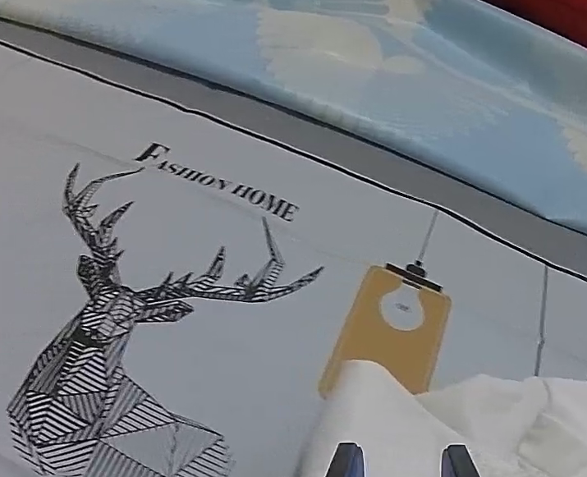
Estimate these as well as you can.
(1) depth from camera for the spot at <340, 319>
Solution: 37.2 cm
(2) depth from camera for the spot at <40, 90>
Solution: 47.9 cm
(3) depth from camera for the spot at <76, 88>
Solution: 48.9 cm
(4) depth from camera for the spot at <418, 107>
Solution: 52.9 cm
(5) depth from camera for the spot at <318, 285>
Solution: 38.8 cm
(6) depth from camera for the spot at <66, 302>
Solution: 34.2 cm
